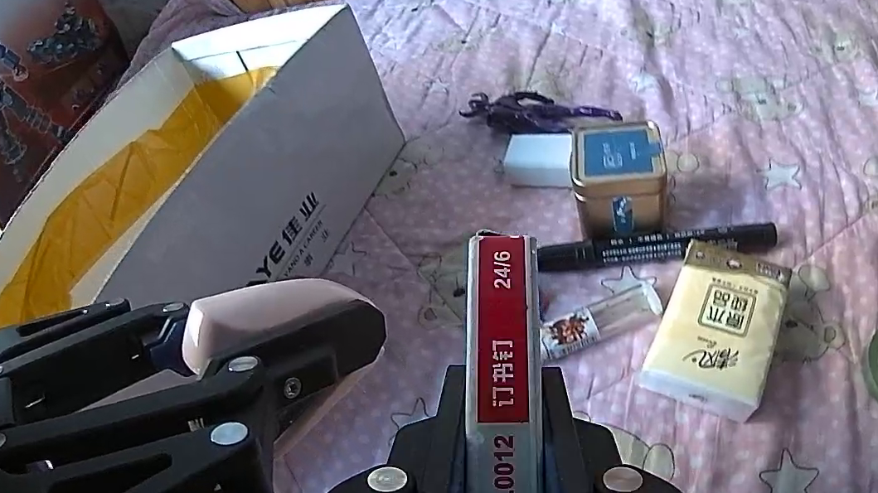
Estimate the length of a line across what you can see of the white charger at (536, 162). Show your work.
Actual span: about 3.5 cm
Endpoints: (535, 188), (538, 134)
Apparent span = sqrt((538 - 535)^2 + (188 - 134)^2) = 54 px
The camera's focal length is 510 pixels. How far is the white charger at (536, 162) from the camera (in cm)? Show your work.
Depth = focal length * actual span / apparent span = 510 * 3.5 / 54 = 33.1 cm
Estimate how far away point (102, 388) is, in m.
0.108
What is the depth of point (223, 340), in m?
0.112
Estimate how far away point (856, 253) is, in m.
0.235
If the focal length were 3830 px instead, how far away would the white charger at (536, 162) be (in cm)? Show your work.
Depth = focal length * actual span / apparent span = 3830 * 3.5 / 54 = 248.2 cm
